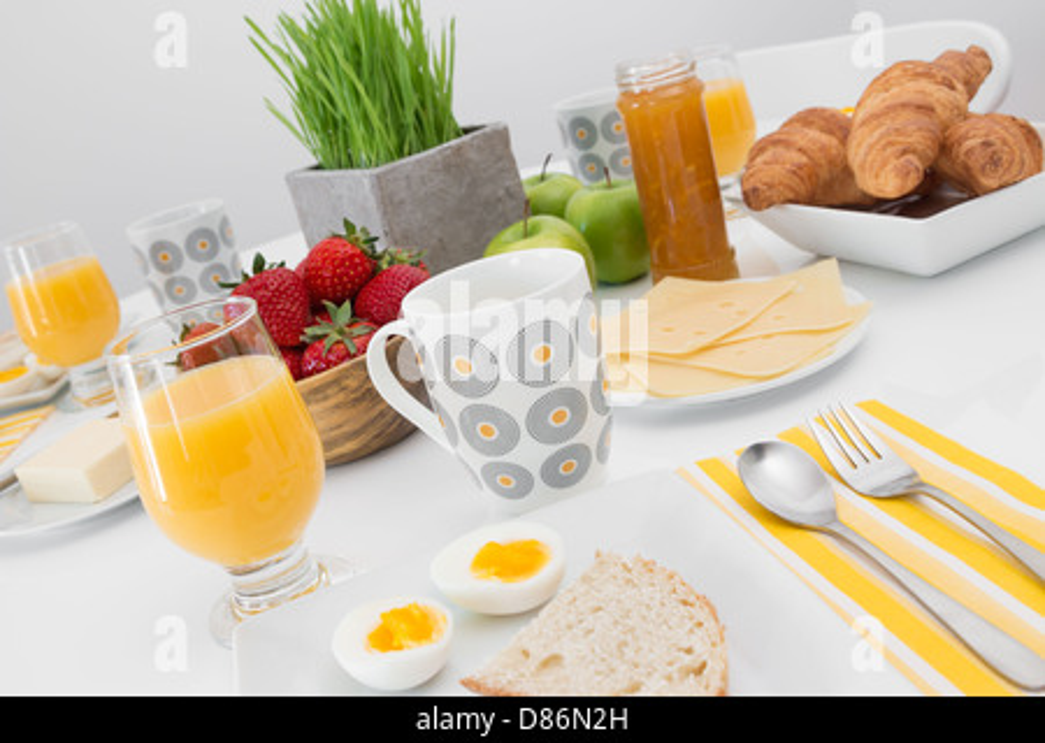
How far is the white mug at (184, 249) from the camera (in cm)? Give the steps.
Endpoints: (138, 268), (236, 238)
True size ≈ 14.0 cm
Apparent size = √((236 - 138)² + (268 - 238)²) = 102 px
Focal length ≈ 990 px
Depth = focal length · true size / apparent size = 990 · 14.0 / 102 = 135.9 cm
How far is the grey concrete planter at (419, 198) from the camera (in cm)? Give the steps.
Endpoints: (303, 235), (521, 181)
True size ≈ 26.1 cm
Apparent size = √((521 - 303)² + (235 - 181)²) = 225 px
Depth = focal length · true size / apparent size = 990 · 26.1 / 225 = 114.8 cm
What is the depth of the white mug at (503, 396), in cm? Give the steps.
Endpoints: (515, 251), (515, 512)
True size ≈ 18.4 cm
Apparent size = 512 - 251 = 261 px
Depth = focal length · true size / apparent size = 990 · 18.4 / 261 = 69.8 cm
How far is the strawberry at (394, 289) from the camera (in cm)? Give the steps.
Endpoints: (412, 264), (367, 321)
True size ≈ 6.3 cm
Apparent size = √((412 - 367)² + (321 - 264)²) = 73 px
Depth = focal length · true size / apparent size = 990 · 6.3 / 73 = 85.4 cm
